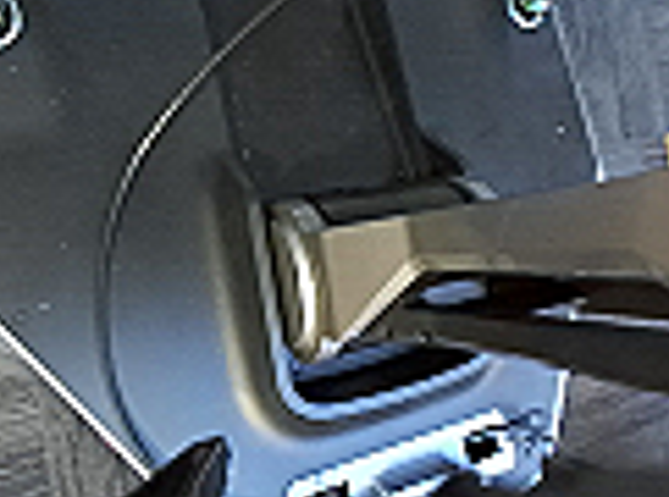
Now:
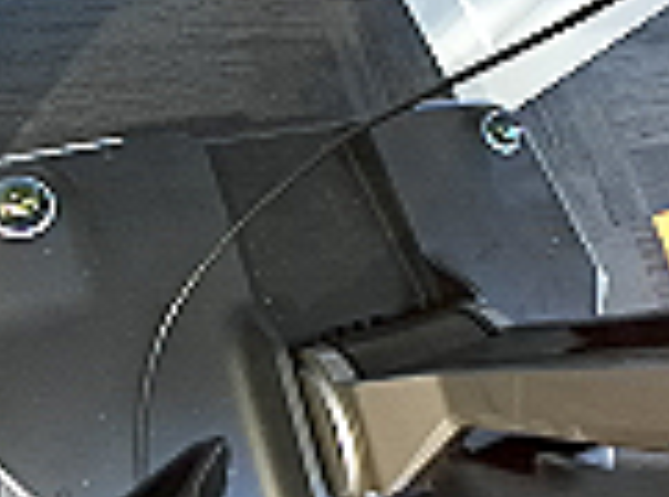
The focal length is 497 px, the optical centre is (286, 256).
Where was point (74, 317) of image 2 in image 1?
[38, 143]
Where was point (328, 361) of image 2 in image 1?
[301, 214]
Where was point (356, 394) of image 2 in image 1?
[322, 240]
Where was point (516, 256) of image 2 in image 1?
[516, 142]
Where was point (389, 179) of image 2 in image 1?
[394, 41]
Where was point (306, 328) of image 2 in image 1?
[284, 189]
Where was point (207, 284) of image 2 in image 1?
[182, 124]
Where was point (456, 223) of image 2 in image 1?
[458, 98]
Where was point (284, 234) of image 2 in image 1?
[273, 89]
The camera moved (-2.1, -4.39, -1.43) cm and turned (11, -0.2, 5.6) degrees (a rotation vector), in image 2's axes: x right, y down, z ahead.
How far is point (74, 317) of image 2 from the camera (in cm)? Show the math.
Same point in image 1: (38, 143)
Lens distortion: small
Without the rotation = (38, 143) rotated by (-11, 0.2, -5.6) degrees = (40, 264)
Parallax in y = 264 − 317 = -53 px
Pixels from centre = 264 − 256 = 8 px
Depth = (focal length × move down − pixels from centre × move ahead) ÷ parallax = (497 × (-4.39) − 8 × (-1.43)) ÷ (-53) = (-2181.83 − (-11.44)) ÷ (-53) = -2170.39 ÷ (-53) = 41.0 cm
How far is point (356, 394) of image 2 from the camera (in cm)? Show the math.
Same point in image 1: (322, 240)
Lens distortion: small
Without the rotation = (322, 240) rotated by (-11, 0.2, -5.6) degrees = (327, 332)
Parallax in y = 332 − 394 = -62 px
Pixels from centre = 332 − 256 = 76 px
Depth = (focal length × move down − pixels from centre × move ahead) ÷ parallax = (497 × (-4.39) − 76 × (-1.43)) ÷ (-62) = (-2181.83 − (-108.68)) ÷ (-62) = -2073.15 ÷ (-62) = 33.4 cm
